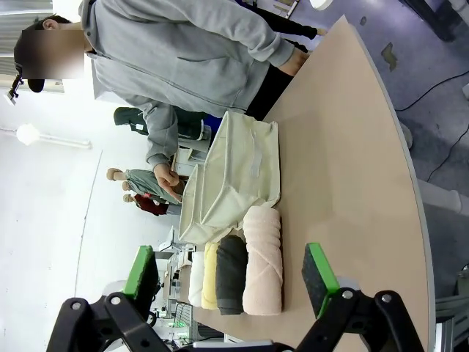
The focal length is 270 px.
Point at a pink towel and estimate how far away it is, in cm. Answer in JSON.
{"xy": [261, 225], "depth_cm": 52.0}
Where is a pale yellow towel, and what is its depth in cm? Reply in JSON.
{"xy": [207, 286], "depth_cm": 78.8}
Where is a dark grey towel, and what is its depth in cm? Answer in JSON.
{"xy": [231, 253], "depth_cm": 66.3}
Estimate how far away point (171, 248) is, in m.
2.466
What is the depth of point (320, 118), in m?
0.481
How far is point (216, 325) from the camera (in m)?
0.820
